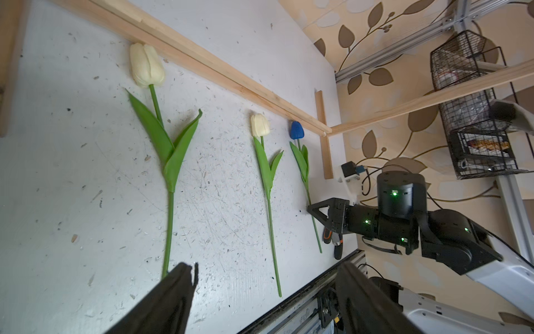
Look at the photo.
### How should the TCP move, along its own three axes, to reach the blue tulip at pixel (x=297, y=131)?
Right: 3.0 in / down: 1.8 in / forward: 14.9 in.

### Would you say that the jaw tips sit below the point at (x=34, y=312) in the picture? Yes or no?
No.

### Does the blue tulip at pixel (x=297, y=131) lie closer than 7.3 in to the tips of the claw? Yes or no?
No.

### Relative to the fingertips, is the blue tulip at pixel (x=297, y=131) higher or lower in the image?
Higher.

